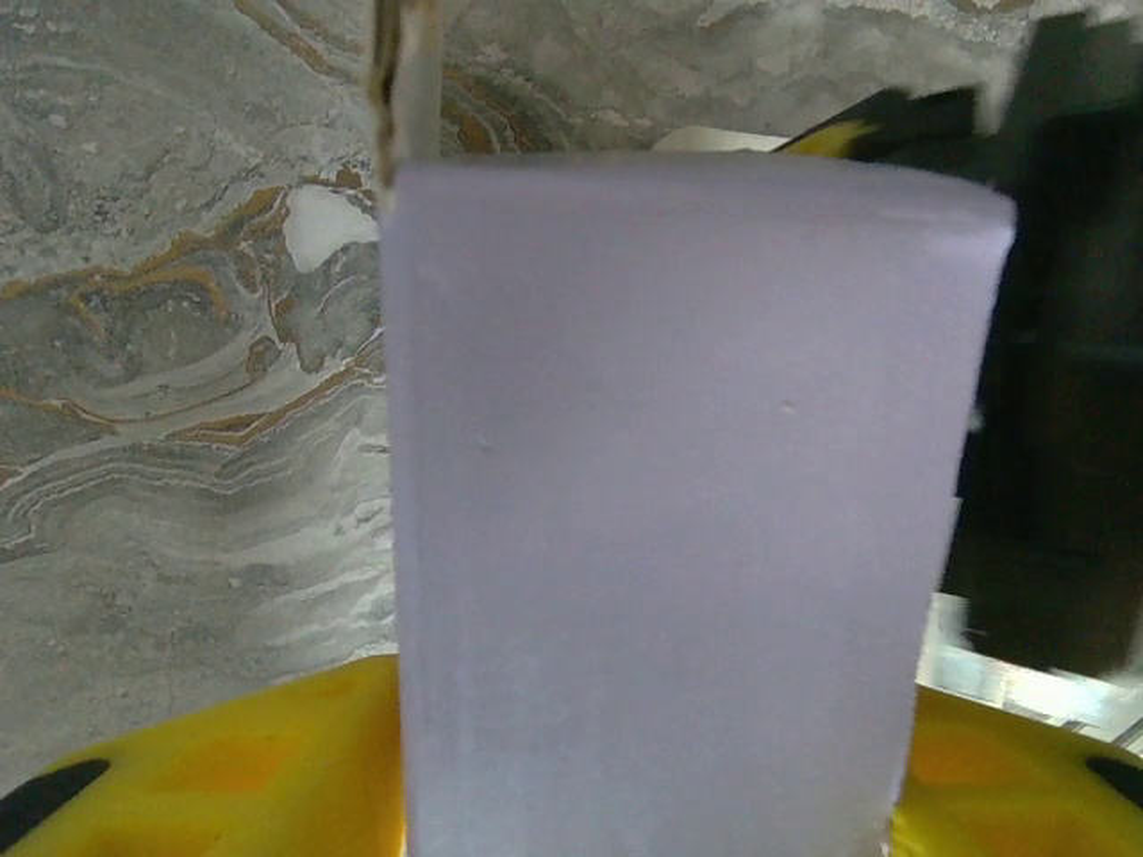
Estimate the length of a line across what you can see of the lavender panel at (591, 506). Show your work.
Physical span: about 4.3 cm
Edge pixels: (395, 506), (954, 506)
Apparent span = 954 - 395 = 559 px
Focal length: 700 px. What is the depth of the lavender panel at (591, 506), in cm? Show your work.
Distance from the camera = focal length * physical span / apparent span = 700 * 4.3 / 559 = 5.4 cm
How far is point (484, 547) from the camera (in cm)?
5.4
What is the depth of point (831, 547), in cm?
5.3
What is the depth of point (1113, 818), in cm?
5.4
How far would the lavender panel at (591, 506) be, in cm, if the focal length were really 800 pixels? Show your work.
Distance from the camera = focal length * physical span / apparent span = 800 * 4.3 / 559 = 6.2 cm
